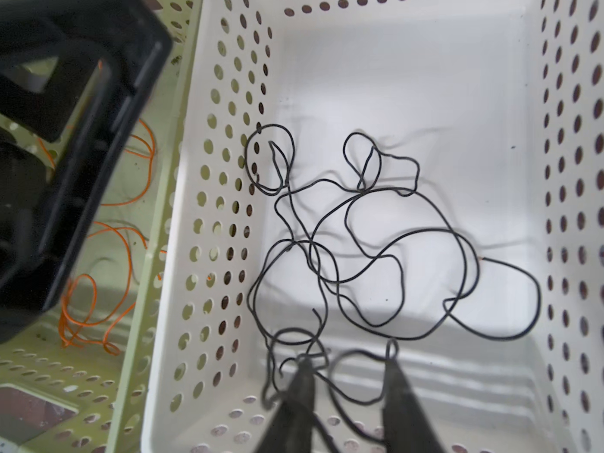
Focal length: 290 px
[INFO] the white basket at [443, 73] offset from gripper (L/R) (centimetres): 7.4 right
[INFO] fingertip advance needed to reach the white basket (centimetres): 16.8
